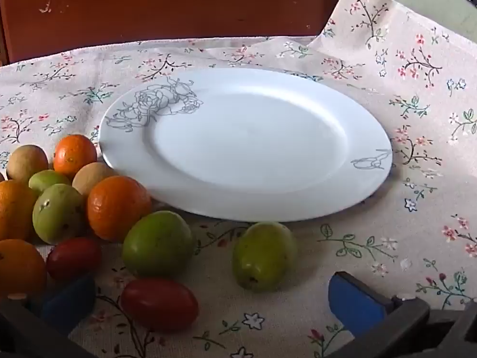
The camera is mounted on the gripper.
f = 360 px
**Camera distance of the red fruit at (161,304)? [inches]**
approximately 5.2 in

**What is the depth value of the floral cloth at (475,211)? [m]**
approximately 0.195 m

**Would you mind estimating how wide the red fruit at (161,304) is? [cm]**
approximately 3.0 cm

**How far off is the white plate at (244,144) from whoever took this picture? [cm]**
approximately 24.3 cm

